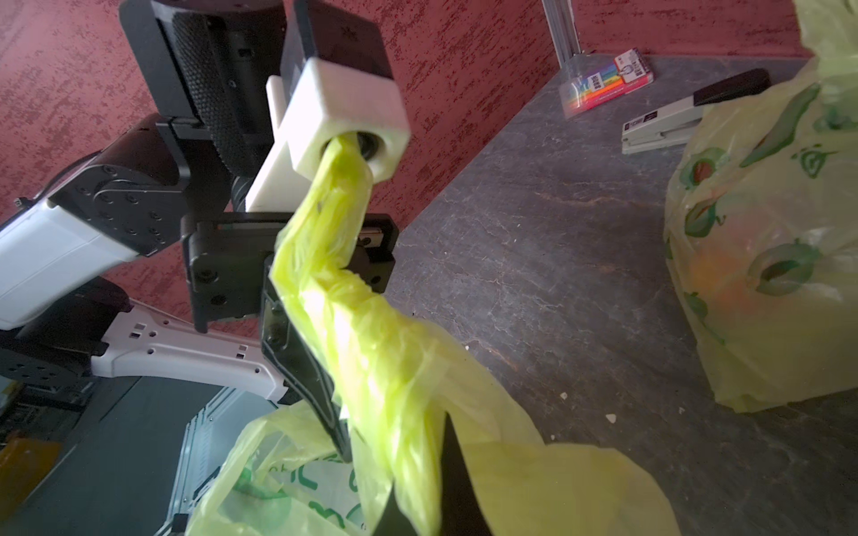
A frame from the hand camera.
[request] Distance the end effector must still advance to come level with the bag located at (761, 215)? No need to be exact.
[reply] About 14 centimetres
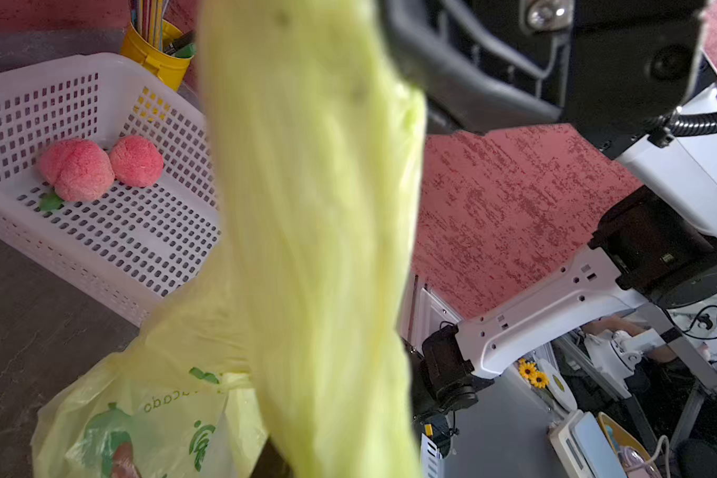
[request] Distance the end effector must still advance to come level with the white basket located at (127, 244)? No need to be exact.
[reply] About 30 centimetres
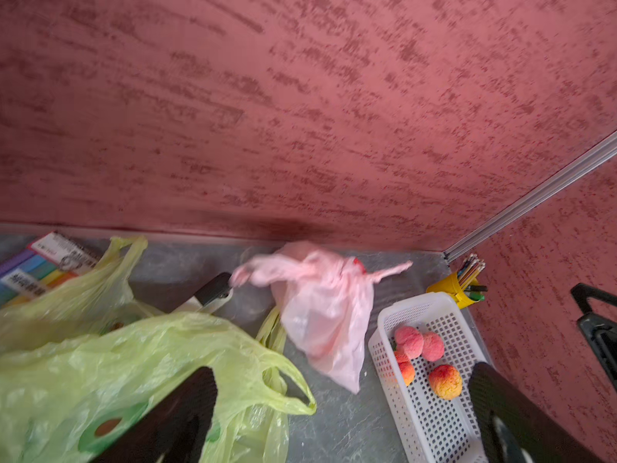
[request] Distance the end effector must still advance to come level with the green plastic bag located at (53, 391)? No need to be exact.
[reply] About 10 centimetres
